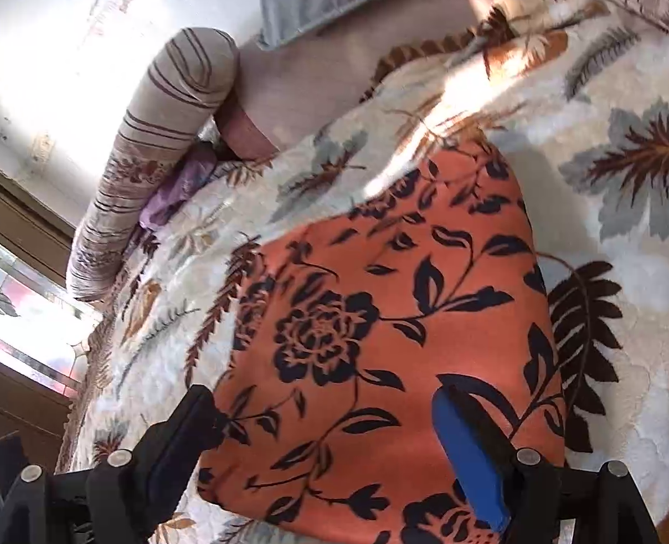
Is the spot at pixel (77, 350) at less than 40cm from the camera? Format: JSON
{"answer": false}
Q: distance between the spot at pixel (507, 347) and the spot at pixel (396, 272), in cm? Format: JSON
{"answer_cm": 8.7}
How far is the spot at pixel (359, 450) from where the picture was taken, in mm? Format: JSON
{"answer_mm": 153}
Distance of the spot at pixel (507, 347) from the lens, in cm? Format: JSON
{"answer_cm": 14.3}
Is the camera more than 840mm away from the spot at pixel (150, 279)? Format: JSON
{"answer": false}
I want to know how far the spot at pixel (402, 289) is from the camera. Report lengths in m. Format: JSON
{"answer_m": 0.200}
